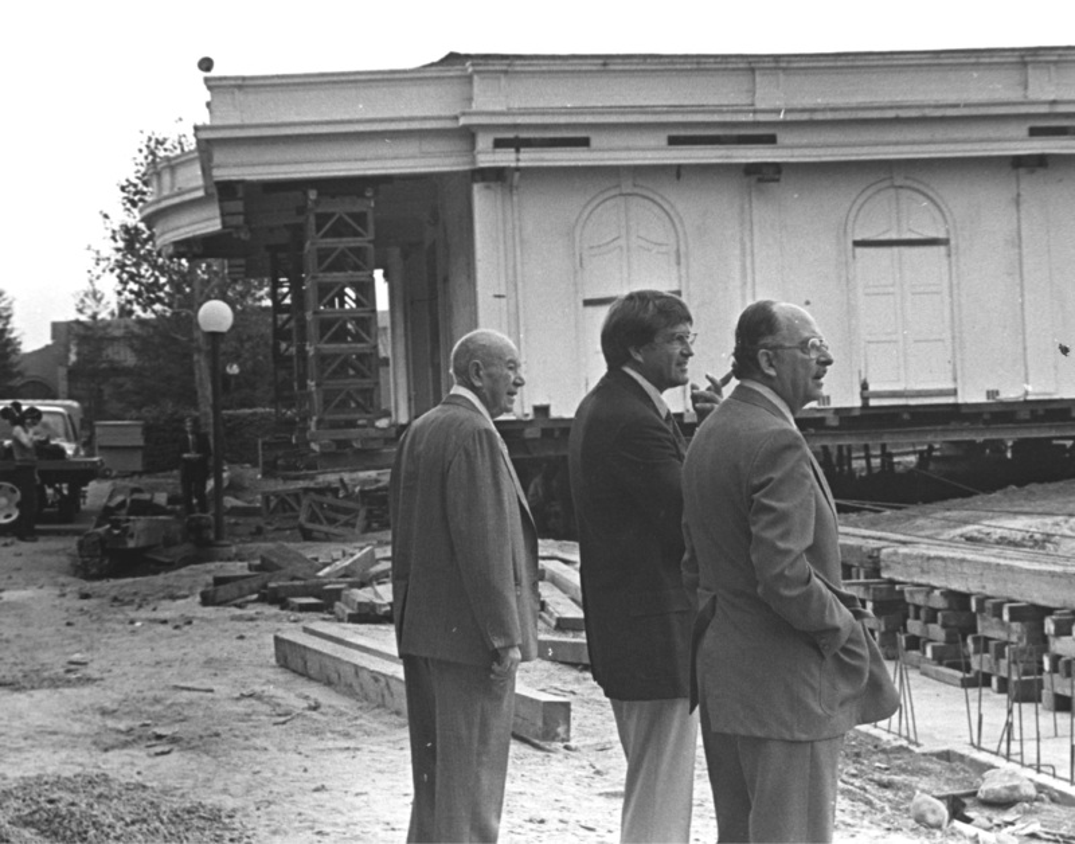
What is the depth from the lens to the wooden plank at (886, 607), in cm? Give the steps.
Edges: (862, 605), (906, 605)
Real span parallel to the image plane ≈ 33.2 cm
Span in the image = 906 − 862 = 44 px
Focal length ≈ 1600 px
Distance = focal length × real span / span in the image = 1600 × 33.2 / 44 = 1207.3 cm
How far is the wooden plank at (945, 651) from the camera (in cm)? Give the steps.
Edges: (925, 652), (965, 655)
Real span parallel to the image plane ≈ 28.6 cm
Span in the image = √((965 − 925)² + (655 − 652)²) = 40 px
Distance = focal length × real span / span in the image = 1600 × 28.6 / 40 = 1144.0 cm
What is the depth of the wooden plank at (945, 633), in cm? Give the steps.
Edges: (926, 630), (958, 637)
Real span parallel to the image plane ≈ 22.9 cm
Span in the image = √((958 − 926)² + (637 − 630)²) = 33 px
Distance = focal length × real span / span in the image = 1600 × 22.9 / 33 = 1110.3 cm
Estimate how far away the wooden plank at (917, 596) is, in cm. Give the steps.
Edges: (903, 591), (932, 591)
Real span parallel to the image plane ≈ 21.6 cm
Span in the image = 932 − 903 = 29 px
Distance = focal length × real span / span in the image = 1600 × 21.6 / 29 = 1191.7 cm
